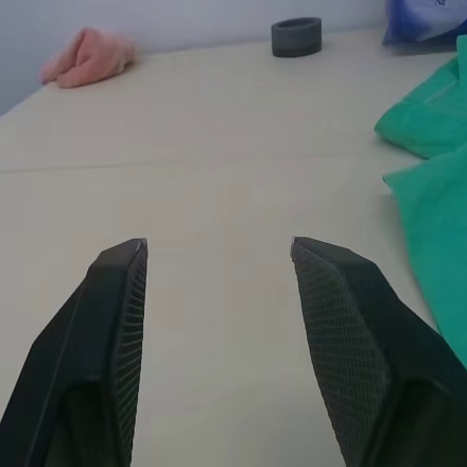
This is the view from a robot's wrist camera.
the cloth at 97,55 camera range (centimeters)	57
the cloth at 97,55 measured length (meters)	0.11
